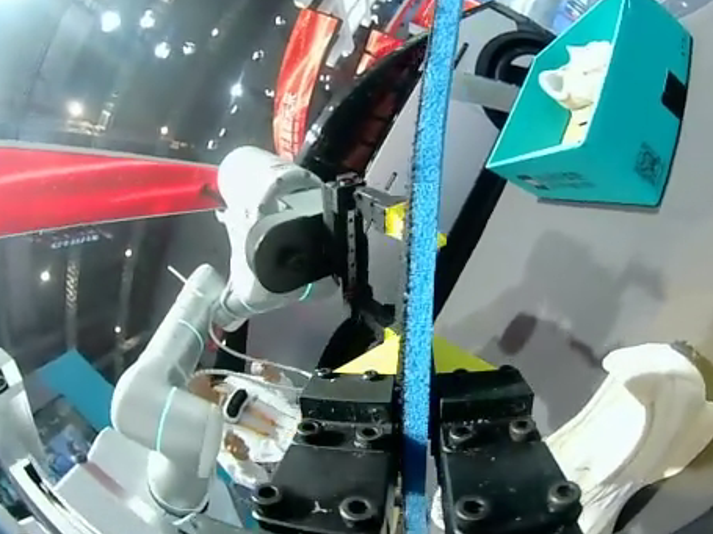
From the camera's viewpoint, the closer of the spot at pixel (378, 381) and the spot at pixel (275, 118) is the spot at pixel (378, 381).
Between the insole at (431, 171) and the spot at pixel (275, 118), the distance is 6.2 m.
Comparing the spot at pixel (209, 130) and the insole at (431, 171), the more distant object is the spot at pixel (209, 130).
The distance between the lens and the spot at pixel (358, 340) is 2.9 m.
From the lens, the spot at pixel (351, 210) is about 0.3 m away.
The z-distance from the camera to the spot at pixel (652, 74) is 0.2 m.
The spot at pixel (381, 85) has a depth from the camera of 2.4 m.
The spot at pixel (378, 381) and the spot at pixel (381, 85) sit about 2.7 m from each other.
